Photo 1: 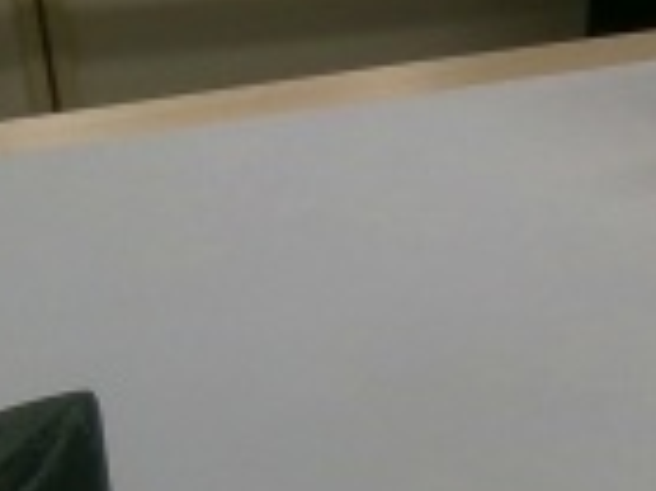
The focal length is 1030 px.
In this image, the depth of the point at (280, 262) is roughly 35 cm.
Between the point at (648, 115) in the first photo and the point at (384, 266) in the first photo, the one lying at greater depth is the point at (648, 115) in the first photo.
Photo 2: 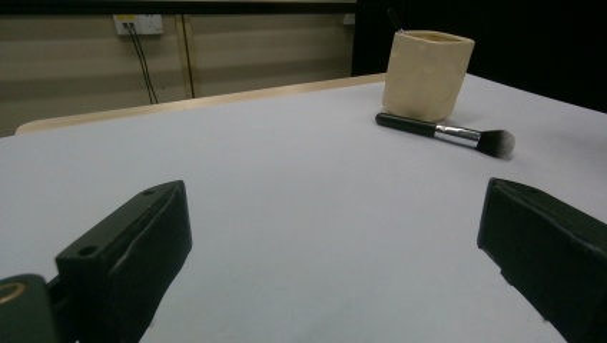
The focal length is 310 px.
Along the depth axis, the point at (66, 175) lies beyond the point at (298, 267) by 7 cm.
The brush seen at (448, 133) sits 38 cm from the camera.
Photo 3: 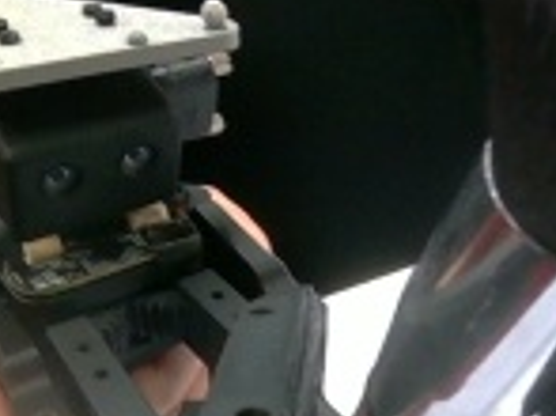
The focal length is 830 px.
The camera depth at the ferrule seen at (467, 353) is 8 cm.
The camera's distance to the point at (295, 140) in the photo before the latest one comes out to 37 cm.
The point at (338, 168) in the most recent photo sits 114 cm from the camera.
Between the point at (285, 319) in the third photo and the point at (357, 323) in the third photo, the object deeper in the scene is the point at (357, 323) in the third photo.
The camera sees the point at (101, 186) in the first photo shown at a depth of 41 cm.
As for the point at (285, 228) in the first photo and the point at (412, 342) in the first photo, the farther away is the point at (285, 228) in the first photo.
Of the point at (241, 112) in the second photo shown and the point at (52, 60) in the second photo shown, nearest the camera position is the point at (241, 112) in the second photo shown.
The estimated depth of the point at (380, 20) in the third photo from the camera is 110 cm.
